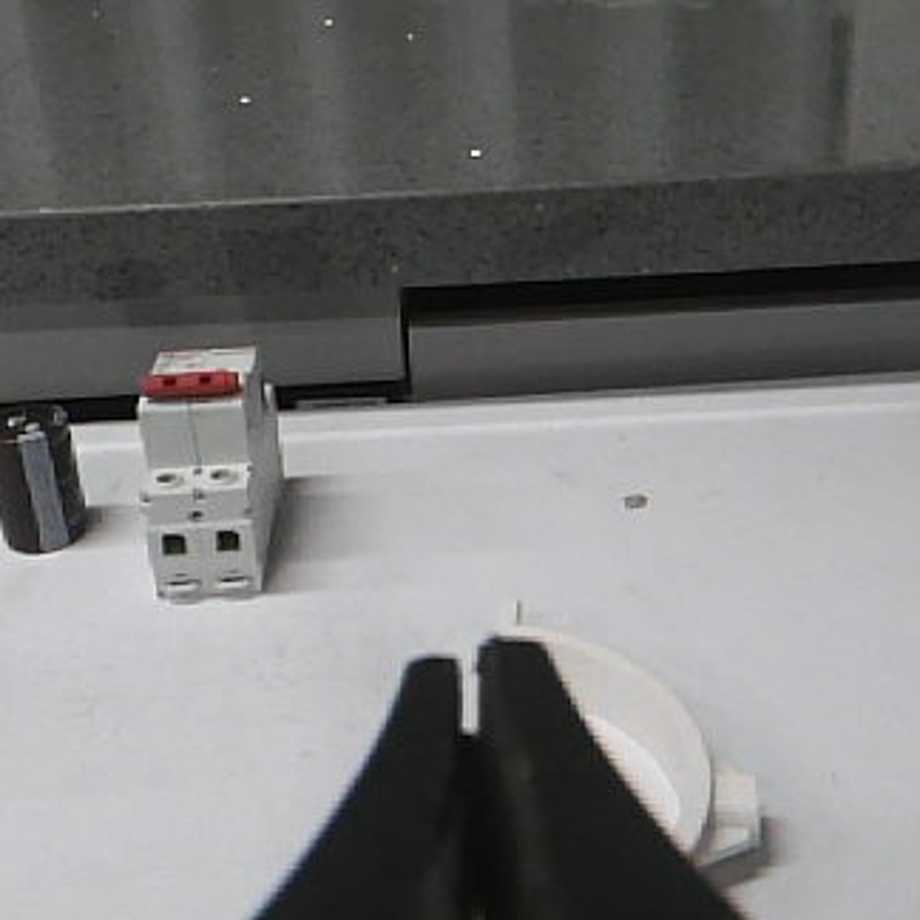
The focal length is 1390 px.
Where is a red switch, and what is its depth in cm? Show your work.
Position in the image: (208, 469)
Edges: (207, 350), (215, 594)
Size in the image = √((215 − 207)² + (594 − 350)²) = 244 px
Physical size ≈ 8.1 cm
Distance = focal length × physical size / size in the image = 1390 × 8.1 / 244 = 46.1 cm
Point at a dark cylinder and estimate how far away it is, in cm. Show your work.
Position in the image: (29, 481)
Edges: (20, 411), (48, 553)
Size in the image = √((48 − 20)² + (553 − 411)²) = 145 px
Physical size ≈ 5.1 cm
Distance = focal length × physical size / size in the image = 1390 × 5.1 / 145 = 48.9 cm
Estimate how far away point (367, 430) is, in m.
0.563
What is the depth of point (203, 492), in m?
0.446
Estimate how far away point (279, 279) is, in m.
0.549
